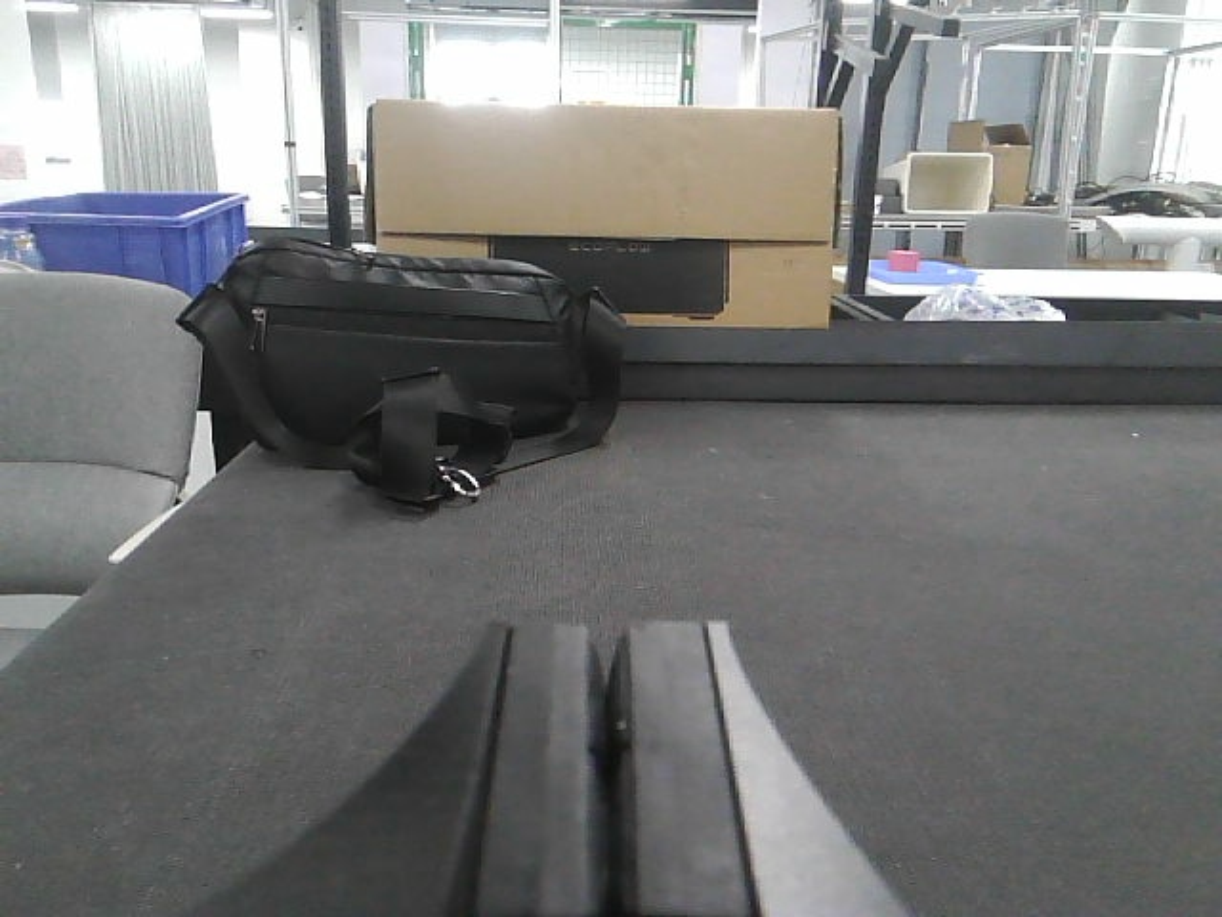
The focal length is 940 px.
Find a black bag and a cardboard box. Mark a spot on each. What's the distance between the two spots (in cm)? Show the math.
Black bag: pixel (426, 390), depth: about 66.4 cm
Cardboard box: pixel (694, 211), depth: about 90.6 cm
Difference in the image plane: about 28.0 cm
Depth difference = 90.6 - 66.4 = 24.2 cm
Total distance = sqrt(difference in the image plane^2 + depth difference^2) = sqrt(28.0^2 + 24.2^2) = 37.0 cm
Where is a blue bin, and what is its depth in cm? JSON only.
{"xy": [180, 239], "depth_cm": 140.4}
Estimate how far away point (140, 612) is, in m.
0.51
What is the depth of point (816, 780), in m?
0.37
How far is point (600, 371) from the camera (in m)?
0.80
